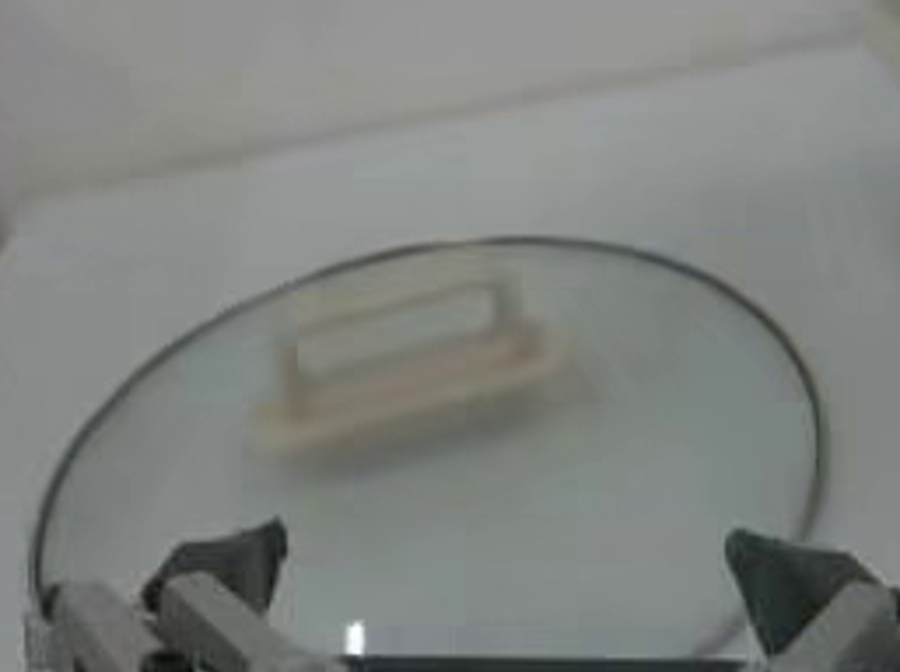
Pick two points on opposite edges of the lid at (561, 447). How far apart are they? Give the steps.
Physical span ≈ 28.3 cm
Endpoints: (80, 441), (826, 451)
Span in pixels = √((826 - 80)² + (451 - 441)²) = 746 px
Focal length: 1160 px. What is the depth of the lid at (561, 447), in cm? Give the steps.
Depth = focal length · physical span / span in pixels = 1160 · 28.3 / 746 = 44.0 cm
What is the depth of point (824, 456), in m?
0.381
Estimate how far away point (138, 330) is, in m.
0.525
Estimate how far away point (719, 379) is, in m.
0.423
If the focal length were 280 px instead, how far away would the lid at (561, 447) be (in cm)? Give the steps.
Depth = focal length · physical span / span in pixels = 280 · 28.3 / 746 = 10.6 cm
